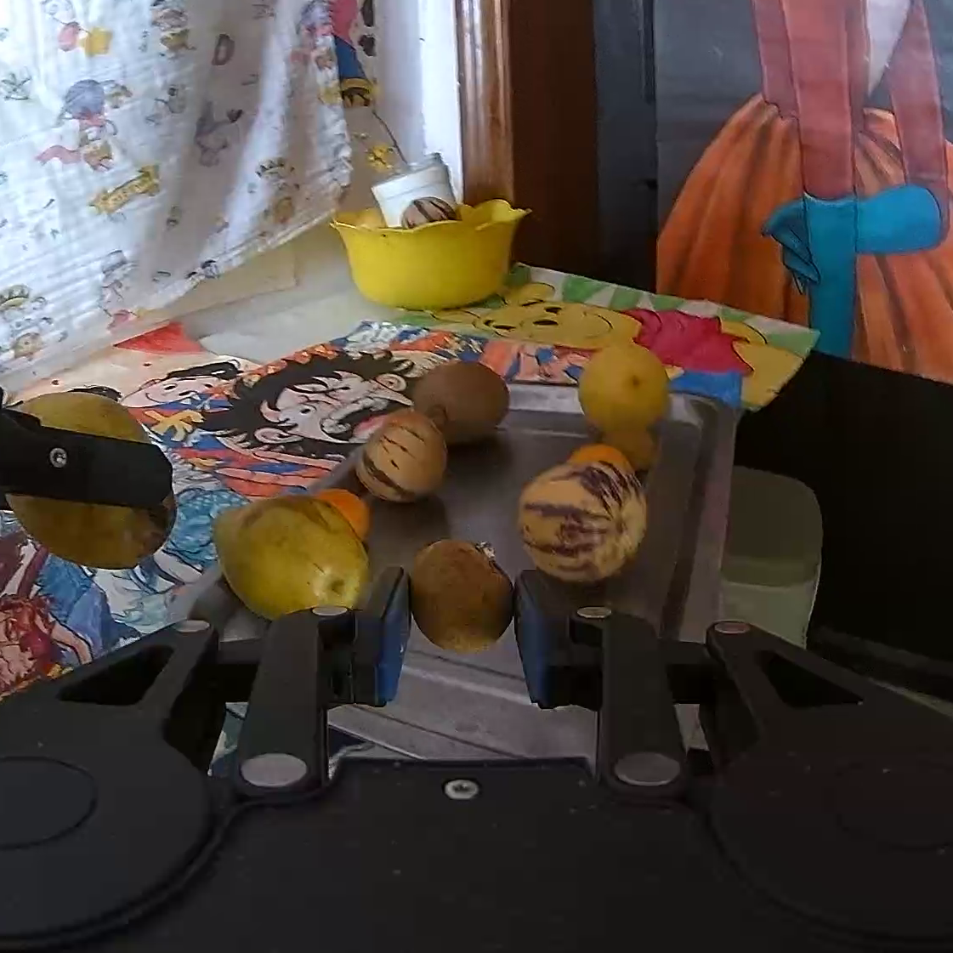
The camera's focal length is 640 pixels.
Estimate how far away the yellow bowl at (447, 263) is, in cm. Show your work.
Real size ≈ 16.8 cm
Edge pixels: (349, 263), (511, 252)
Apparent size = sqrt((511 - 349)^2 + (263 - 252)^2) = 162 px
Depth = focal length * real size / apparent size = 640 * 16.8 / 162 = 66.4 cm
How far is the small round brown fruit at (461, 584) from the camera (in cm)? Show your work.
Real size ≈ 2.4 cm
Edge pixels: (461, 541), (461, 651)
Apparent size = 651 - 541 = 110 px
Depth = focal length * real size / apparent size = 640 * 2.4 / 110 = 14.0 cm
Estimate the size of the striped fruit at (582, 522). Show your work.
Real size ≈ 5.1 cm
Edge pixels: (519, 522), (646, 522)
Apparent size = 646 - 519 = 127 px
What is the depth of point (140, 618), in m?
0.25
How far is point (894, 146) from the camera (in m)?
0.60
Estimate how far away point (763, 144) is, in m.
0.71
